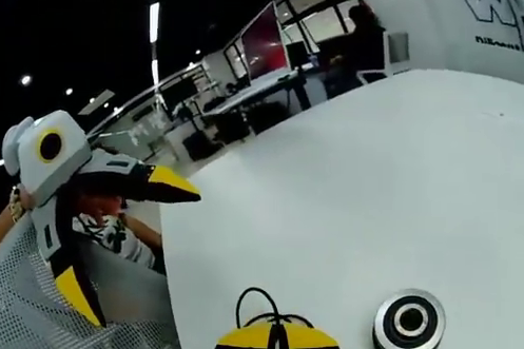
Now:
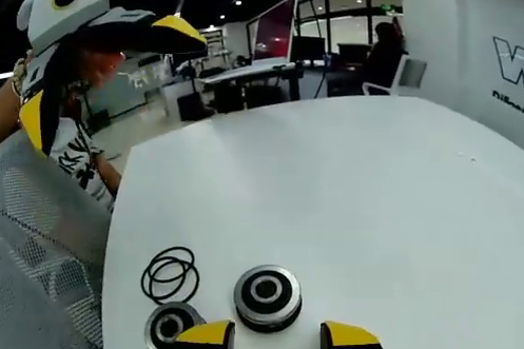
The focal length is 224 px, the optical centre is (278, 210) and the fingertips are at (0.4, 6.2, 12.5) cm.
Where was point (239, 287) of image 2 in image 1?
[380, 321]
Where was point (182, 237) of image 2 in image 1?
[251, 280]
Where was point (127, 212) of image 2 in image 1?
[181, 270]
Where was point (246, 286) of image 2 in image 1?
[388, 319]
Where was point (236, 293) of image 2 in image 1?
[376, 328]
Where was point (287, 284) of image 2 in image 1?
[432, 310]
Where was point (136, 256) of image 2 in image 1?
[212, 314]
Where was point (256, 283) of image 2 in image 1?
[400, 314]
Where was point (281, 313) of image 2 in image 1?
[427, 345]
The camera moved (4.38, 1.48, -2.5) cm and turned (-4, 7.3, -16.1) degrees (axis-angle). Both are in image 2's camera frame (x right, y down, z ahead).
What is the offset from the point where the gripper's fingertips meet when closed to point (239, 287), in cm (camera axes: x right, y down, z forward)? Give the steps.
In image 1: (380, 321)
Lens distortion: too large to triangulate
Depth ≈ 13.4 cm
Right of the camera ≈ -2.4 cm
Down from the camera ≈ 4.8 cm
Offset = (right, down, depth) − fingertips = (-2.4, 4.8, 13.4) − (0.4, 6.2, 12.5) = (-2.8, -1.4, 0.9) cm
Would closing now pinch that exact spot? maybe
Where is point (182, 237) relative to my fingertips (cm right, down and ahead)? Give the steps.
In image 1: (251, 280)
Lens distortion: too large to triangulate
Depth ≈ 19.7 cm
Right of the camera ≈ -9.0 cm
Down from the camera ≈ 2.5 cm
Offset = (right, down, depth) − fingertips = (-9.0, 2.5, 19.7) − (0.4, 6.2, 12.5) = (-9.4, -3.7, 7.2) cm
Would closing now pinch that exact spot? no
